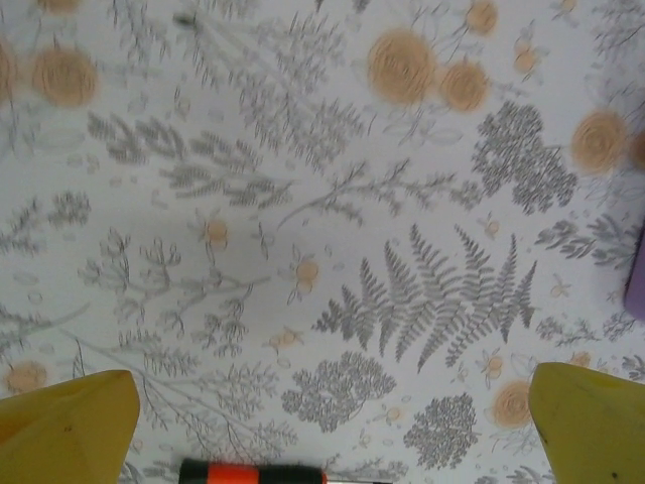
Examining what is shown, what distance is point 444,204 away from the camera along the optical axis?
246 millimetres

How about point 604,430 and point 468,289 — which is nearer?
point 604,430

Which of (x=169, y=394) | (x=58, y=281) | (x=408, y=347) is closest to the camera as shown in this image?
(x=58, y=281)

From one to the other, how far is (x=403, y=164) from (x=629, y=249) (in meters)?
0.188

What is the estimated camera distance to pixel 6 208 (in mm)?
198

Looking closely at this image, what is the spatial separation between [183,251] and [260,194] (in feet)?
0.176

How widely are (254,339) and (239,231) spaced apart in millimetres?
67

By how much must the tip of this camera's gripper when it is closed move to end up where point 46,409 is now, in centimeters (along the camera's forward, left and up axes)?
(-2.1, 5.4, 0.3)

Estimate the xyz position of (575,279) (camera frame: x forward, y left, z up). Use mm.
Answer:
(279, -179, -27)

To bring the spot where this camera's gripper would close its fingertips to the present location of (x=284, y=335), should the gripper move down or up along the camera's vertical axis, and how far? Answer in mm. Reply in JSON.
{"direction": "down", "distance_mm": 23}

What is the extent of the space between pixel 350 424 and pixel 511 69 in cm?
25.0

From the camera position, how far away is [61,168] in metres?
0.200

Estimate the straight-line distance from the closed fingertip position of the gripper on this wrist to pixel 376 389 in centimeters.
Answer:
18.5

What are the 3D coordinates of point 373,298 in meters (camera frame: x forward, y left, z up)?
(0.250, -0.030, -0.036)

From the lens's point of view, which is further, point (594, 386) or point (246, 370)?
point (246, 370)

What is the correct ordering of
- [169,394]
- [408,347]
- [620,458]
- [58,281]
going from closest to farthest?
[620,458], [58,281], [169,394], [408,347]

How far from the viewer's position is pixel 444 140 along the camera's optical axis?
238mm

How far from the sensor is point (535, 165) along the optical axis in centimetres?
25.3

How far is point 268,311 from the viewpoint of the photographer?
237mm

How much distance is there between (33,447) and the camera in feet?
0.211

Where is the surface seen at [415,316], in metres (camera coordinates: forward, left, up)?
(0.258, -0.059, -0.048)

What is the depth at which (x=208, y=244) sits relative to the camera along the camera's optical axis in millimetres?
222

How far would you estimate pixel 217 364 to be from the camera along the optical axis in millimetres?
238

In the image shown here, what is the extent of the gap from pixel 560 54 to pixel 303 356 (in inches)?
9.73

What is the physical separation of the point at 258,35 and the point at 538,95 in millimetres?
174

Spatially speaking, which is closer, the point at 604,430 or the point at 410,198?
the point at 604,430

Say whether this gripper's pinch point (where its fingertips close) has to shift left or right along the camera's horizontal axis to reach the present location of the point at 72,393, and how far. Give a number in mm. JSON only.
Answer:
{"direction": "left", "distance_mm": 54}
